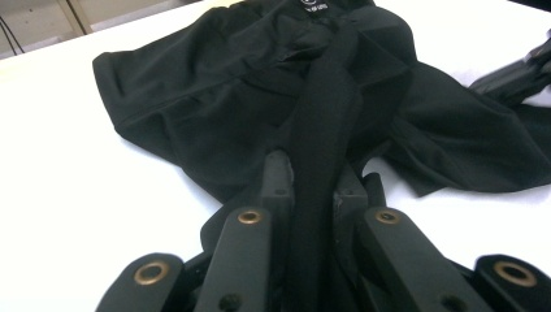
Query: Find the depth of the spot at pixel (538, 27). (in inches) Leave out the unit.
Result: 13.0
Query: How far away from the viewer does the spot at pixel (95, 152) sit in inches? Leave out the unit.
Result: 8.0
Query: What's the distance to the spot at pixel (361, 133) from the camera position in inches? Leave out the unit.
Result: 6.3
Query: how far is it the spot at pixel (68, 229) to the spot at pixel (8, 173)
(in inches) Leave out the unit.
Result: 2.8
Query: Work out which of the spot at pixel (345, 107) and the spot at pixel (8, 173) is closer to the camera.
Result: spot at pixel (345, 107)
